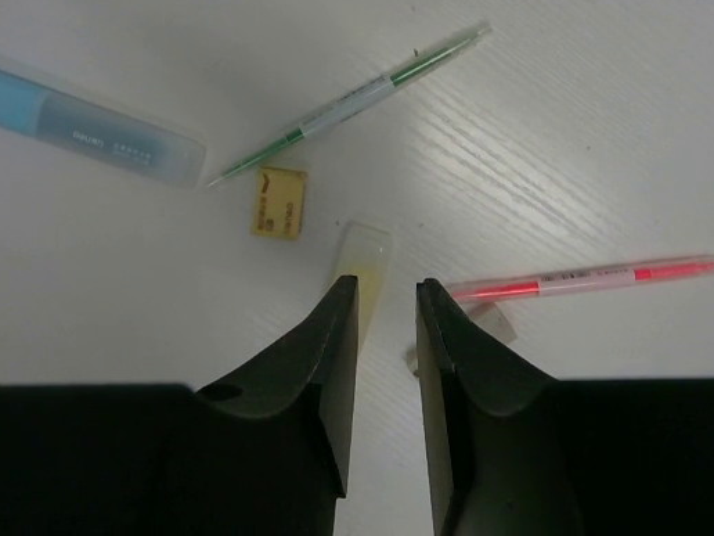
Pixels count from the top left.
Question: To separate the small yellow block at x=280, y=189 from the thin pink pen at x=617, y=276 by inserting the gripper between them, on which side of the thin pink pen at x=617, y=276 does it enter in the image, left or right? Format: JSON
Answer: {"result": "left"}

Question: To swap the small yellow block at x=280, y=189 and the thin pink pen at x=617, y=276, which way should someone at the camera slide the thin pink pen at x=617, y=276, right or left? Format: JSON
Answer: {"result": "left"}

